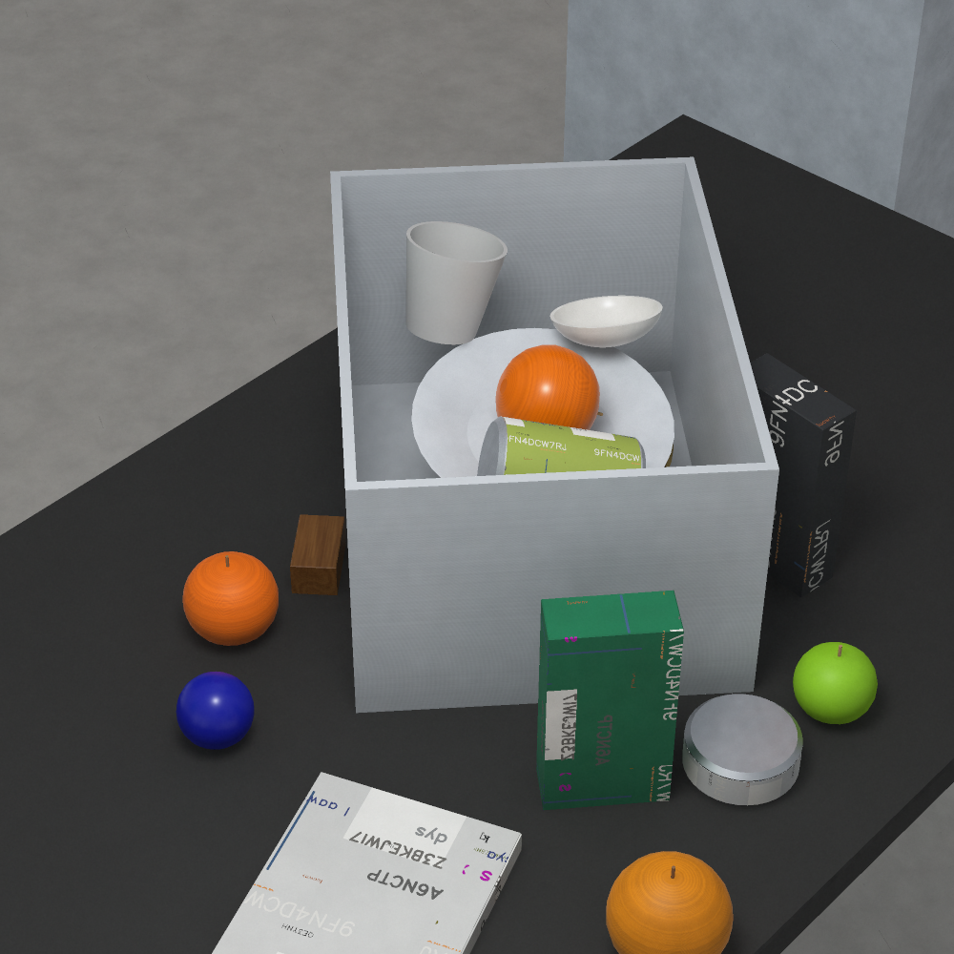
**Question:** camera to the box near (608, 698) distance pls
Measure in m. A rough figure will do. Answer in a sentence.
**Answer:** That's 1.5 metres.

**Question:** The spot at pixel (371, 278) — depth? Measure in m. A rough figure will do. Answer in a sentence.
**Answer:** It's 1.9 metres away.

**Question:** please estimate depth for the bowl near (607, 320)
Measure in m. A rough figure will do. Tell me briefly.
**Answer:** 1.8 metres from the camera.

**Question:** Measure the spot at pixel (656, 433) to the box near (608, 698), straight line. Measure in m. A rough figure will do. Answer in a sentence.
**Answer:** I'd say 0.3 metres.

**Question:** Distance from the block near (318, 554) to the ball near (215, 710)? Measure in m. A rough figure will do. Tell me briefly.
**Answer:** Just about 0.2 metres.

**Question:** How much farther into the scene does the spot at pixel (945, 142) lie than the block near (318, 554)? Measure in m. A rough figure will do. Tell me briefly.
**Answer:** Roughly 1.3 metres.

